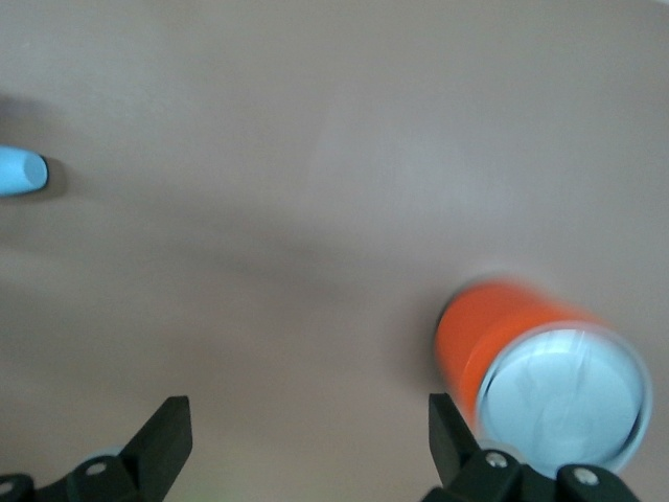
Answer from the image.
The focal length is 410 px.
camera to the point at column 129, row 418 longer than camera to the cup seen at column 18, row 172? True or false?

true

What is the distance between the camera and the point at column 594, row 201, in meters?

about 0.557 meters

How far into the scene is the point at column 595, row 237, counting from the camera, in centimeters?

about 56.4 centimeters

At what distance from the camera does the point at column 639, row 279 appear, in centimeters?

about 56.6 centimeters

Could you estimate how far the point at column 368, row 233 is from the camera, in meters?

about 0.592 meters

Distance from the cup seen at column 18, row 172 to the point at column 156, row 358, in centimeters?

about 33.6 centimeters

